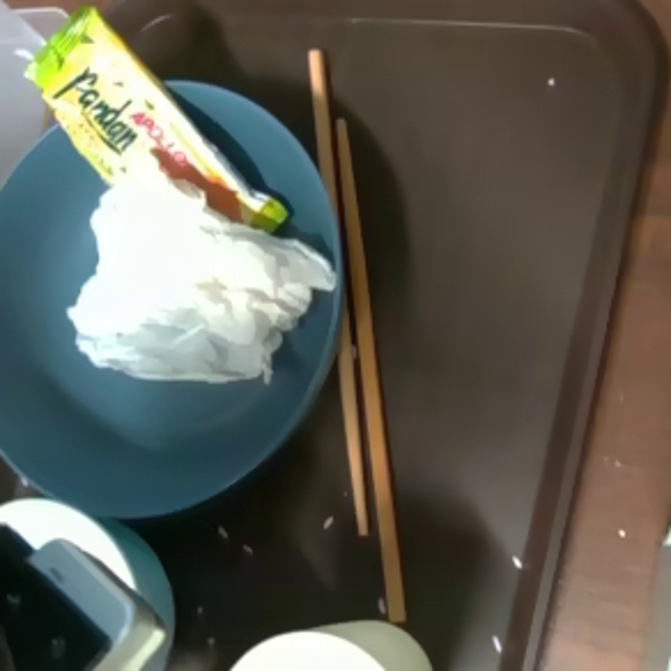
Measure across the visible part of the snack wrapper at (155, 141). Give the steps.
True size ≈ 4.8 cm
Edge pixels: (113, 182), (184, 114)
Size in pixels = √((184 − 113)² + (182 − 114)²) = 98 px
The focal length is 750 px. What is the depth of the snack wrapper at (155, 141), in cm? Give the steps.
Depth = focal length × true size ÷ size in pixels = 750 × 4.8 ÷ 98 = 36.7 cm
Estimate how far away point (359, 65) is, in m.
0.366
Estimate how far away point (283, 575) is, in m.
0.351
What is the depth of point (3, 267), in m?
0.373
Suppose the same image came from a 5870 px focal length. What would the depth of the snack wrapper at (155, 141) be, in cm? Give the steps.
Depth = focal length × true size ÷ size in pixels = 5870 × 4.8 ÷ 98 = 287.5 cm
